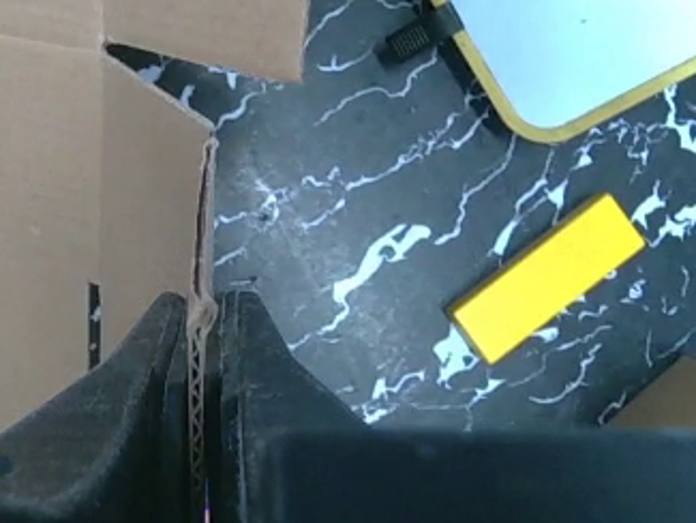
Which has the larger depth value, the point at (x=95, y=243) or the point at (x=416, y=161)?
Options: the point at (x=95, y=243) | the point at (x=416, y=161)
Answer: the point at (x=416, y=161)
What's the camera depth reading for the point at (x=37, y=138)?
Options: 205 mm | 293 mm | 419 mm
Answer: 205 mm
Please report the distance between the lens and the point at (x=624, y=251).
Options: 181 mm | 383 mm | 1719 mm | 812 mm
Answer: 383 mm
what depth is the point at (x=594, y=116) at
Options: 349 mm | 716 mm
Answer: 349 mm
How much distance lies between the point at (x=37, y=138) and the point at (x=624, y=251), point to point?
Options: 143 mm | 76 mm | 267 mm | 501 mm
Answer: 267 mm
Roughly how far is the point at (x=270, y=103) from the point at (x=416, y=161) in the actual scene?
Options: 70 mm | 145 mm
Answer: 70 mm
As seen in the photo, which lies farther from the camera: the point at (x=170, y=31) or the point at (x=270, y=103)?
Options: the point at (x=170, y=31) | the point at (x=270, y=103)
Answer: the point at (x=270, y=103)
